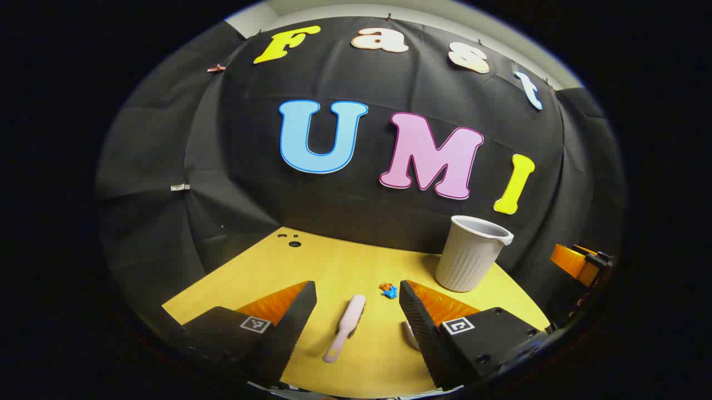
Is the surface at x=254, y=176 farther from the camera than the surface at x=310, y=89, or is it the other way around? surface at x=254, y=176
I'd like the distance from the camera to the surface at x=461, y=137. Report lengths in centimetres. Just the number. 51.8
how far away is the surface at x=461, y=137 from the surface at x=488, y=304
Report lengths in centimetres. Just the number. 65.5
Can you tell if the surface at x=360, y=210 is closer to the camera than the surface at x=488, y=304? Yes or no? No
Tell me the distance from the viewpoint to the surface at x=479, y=187. Report lengths in centimetres. Just the number. 56.3
How much distance separates the camera from the surface at x=407, y=261? Report lengths in centimetres. Just the number. 65.4
